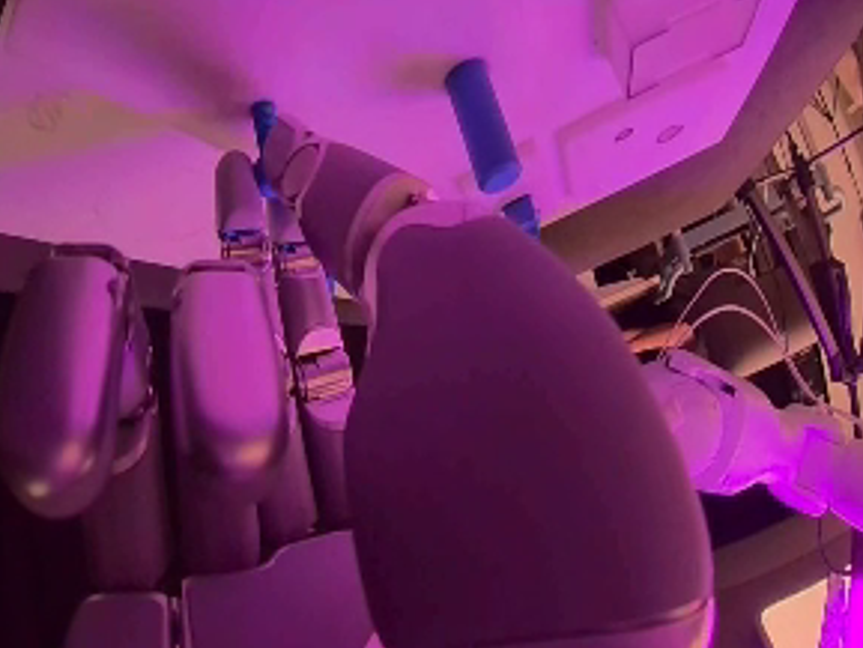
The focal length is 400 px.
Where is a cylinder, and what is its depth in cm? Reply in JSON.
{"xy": [470, 85], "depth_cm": 13.4}
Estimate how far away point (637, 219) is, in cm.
47.5
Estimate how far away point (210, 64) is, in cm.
11.5
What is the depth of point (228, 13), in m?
0.101
